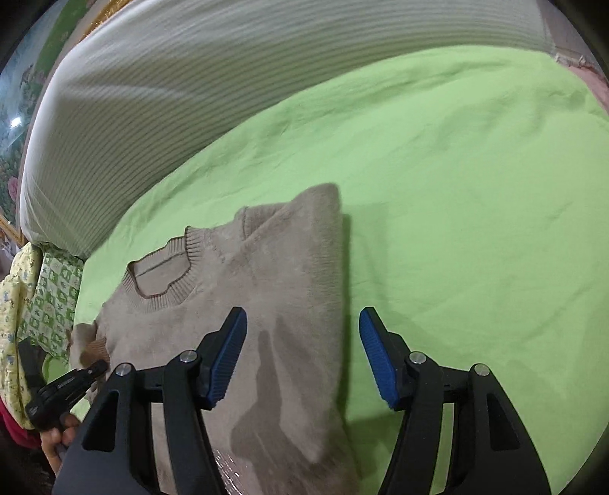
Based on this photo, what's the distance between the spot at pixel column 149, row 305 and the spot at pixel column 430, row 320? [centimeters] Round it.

27 cm.

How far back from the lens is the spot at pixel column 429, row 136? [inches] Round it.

6 in.

